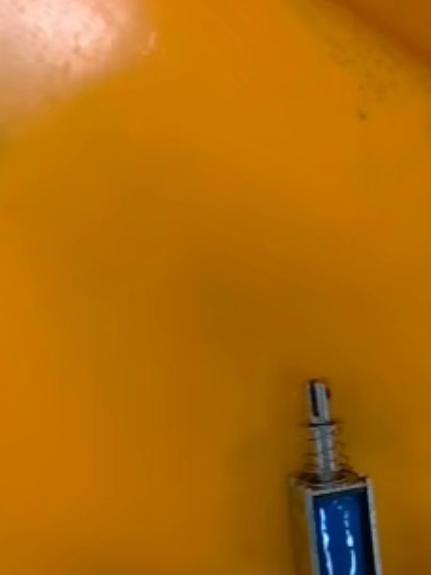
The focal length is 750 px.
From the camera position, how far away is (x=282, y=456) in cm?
17.1

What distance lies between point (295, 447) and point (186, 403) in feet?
0.091

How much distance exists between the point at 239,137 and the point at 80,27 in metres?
0.039

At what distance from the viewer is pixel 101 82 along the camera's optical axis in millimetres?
153

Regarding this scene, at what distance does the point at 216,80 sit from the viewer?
156 mm

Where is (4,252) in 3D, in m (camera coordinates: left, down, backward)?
(0.045, -0.007, -0.155)

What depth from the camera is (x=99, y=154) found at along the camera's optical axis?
15.5 cm

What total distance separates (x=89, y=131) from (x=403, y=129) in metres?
0.066

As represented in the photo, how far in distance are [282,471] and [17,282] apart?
0.074m

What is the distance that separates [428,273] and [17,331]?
9.1 cm

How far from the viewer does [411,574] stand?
7.11 inches

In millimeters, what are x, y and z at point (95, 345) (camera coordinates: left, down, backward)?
(26, 13, -161)

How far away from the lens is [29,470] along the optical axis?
16.3 cm

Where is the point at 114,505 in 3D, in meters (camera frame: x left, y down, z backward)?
(0.023, 0.050, -0.167)

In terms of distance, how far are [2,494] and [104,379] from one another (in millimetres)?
36

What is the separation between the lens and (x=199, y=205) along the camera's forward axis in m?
0.159

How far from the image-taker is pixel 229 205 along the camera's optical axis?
0.526ft

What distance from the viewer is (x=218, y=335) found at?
0.164m
